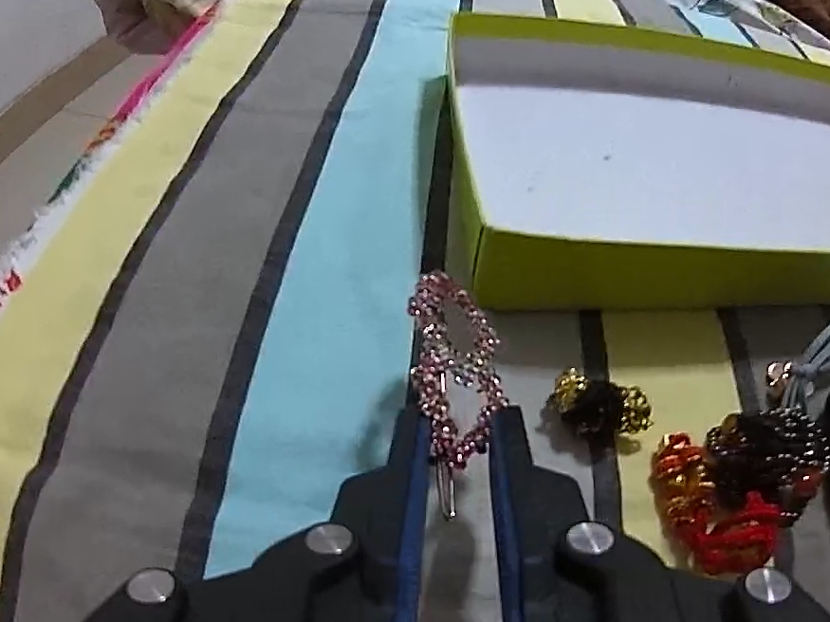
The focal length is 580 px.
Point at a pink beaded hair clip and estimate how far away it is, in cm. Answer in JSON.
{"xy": [440, 361], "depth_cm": 14.1}
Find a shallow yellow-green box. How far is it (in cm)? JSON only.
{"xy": [624, 165], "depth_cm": 23.4}
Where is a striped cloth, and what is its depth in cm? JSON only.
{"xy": [192, 357], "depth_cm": 15.6}
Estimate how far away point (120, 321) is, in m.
0.161
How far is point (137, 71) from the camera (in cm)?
123.0
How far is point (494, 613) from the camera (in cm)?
12.0
